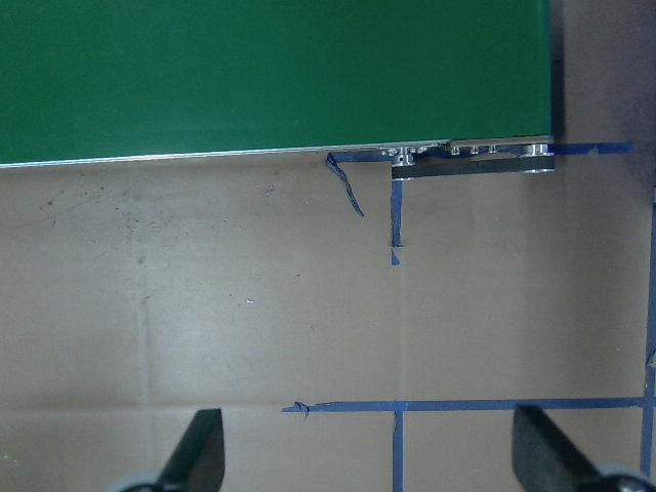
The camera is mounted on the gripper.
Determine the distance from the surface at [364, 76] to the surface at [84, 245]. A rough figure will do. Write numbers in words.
twelve inches
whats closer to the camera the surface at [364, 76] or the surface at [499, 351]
the surface at [364, 76]
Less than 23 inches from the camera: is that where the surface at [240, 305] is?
yes
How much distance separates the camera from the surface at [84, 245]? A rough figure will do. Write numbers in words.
eighteen inches
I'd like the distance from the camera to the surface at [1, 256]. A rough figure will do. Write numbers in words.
eighteen inches
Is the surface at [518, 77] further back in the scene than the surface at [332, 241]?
no
